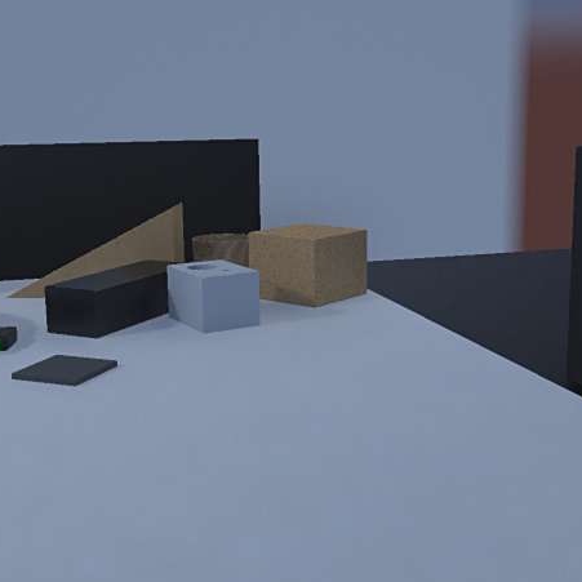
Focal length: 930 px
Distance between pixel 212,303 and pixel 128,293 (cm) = 6.7
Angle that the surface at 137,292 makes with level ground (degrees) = 90
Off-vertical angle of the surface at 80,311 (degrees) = 0
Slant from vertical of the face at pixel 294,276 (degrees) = 0
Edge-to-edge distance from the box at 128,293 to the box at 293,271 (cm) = 5.3
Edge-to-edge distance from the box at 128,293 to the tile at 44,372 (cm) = 5.7
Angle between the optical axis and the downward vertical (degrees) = 79
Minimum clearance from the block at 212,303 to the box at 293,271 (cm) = 5.0
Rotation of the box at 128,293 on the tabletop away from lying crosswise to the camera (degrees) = 63
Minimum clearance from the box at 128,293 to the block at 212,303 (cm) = 0.8
